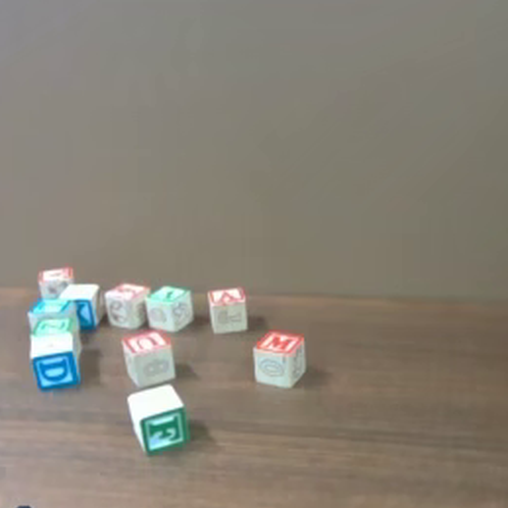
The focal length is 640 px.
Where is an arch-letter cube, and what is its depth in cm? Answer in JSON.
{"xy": [157, 408], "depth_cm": 40.7}
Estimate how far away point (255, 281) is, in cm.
64.4
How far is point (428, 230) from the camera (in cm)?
60.5
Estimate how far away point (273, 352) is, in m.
0.48
